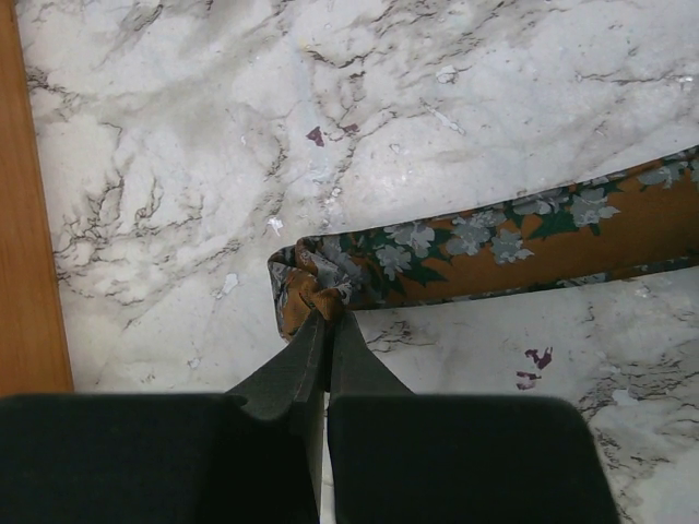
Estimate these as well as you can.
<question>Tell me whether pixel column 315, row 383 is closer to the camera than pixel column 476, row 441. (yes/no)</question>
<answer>No.</answer>
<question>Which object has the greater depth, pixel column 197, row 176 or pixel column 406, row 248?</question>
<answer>pixel column 197, row 176</answer>
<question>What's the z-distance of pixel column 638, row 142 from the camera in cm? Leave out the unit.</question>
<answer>15.3</answer>
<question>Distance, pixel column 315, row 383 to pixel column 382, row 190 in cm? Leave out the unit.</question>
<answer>11.8</answer>
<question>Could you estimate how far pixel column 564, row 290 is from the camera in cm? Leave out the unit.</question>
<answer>16.9</answer>
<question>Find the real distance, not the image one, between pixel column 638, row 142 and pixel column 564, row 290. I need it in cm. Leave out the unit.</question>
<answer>6.0</answer>
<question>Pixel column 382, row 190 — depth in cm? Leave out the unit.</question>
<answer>18.8</answer>
